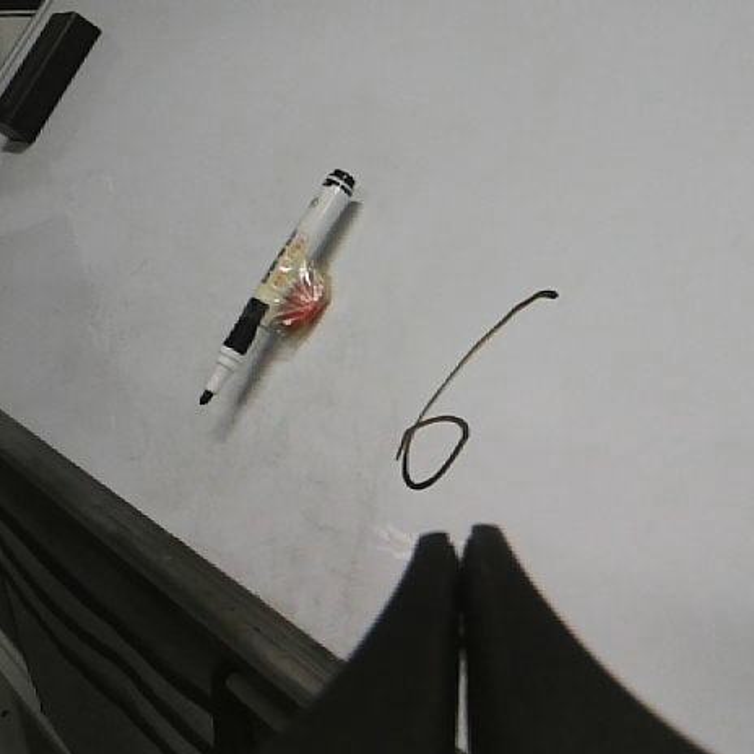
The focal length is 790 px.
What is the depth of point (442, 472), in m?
0.327
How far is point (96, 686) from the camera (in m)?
0.556
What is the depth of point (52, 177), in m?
0.665
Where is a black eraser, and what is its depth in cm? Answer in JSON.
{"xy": [44, 73], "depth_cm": 71.2}
